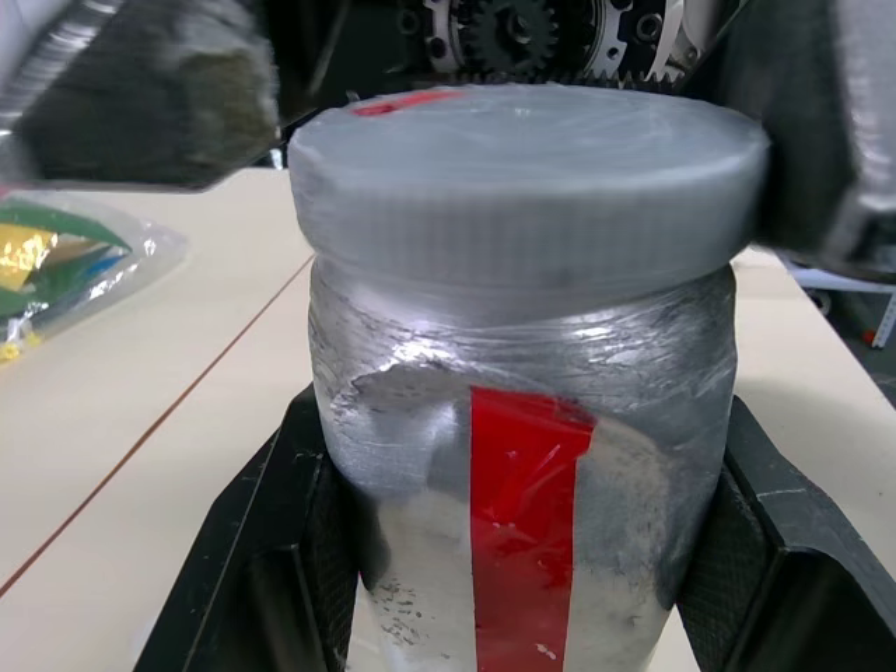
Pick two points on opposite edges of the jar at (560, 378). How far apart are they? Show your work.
True size ≈ 4.8 cm
Edges: (314, 378), (732, 378)
Size in the image = 732 - 314 = 418 px
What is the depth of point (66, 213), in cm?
35.2
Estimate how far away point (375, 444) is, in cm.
6.1
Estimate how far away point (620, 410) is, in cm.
5.4
